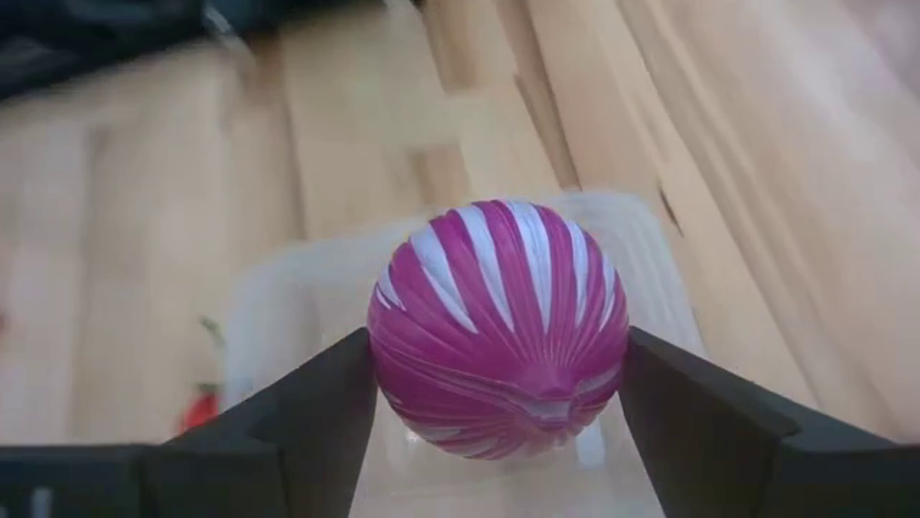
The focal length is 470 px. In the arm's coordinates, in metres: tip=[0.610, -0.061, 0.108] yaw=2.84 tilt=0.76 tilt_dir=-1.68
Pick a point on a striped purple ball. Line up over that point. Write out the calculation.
Striped purple ball: pixel (499, 323)
Where the gripper would land: (500, 341)
Gap right in the image ~ 0.003 m
Gap up in the image ~ -0.002 m
Image right, in the arm's axes = (cos(yaw), sin(yaw)) = (cos(2.84), sin(2.84)) = (-0.955, 0.297)
Image up, in the arm's axes = (-sin(yaw), cos(yaw)) = (-0.297, -0.955)
Move = gap right * image right + gap up * image up = 0.003 * (-0.955, 0.297) + (-0.002) * (-0.297, -0.955) = (-0.002, 0.003) m
New position = tip + move = (0.610, -0.061) + (-0.002, 0.003) = (0.608, -0.058) m
Length of the move = sqrt((-0.002)**2 + 0.003**2) = 0.004 m
Lined up before the move (within 0.02 m)? 0.004 < 0.02, so yes
